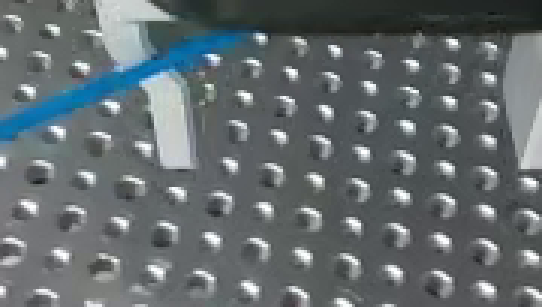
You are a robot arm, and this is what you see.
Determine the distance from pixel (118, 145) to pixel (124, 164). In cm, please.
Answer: 0.7 centimetres.
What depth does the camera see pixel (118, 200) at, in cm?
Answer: 28.5 centimetres.
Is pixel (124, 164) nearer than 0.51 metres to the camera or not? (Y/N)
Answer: Y.
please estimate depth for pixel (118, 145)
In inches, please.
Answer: 11.6 inches.
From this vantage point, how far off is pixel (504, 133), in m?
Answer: 0.315 metres.
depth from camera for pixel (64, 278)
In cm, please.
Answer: 26.9 centimetres.
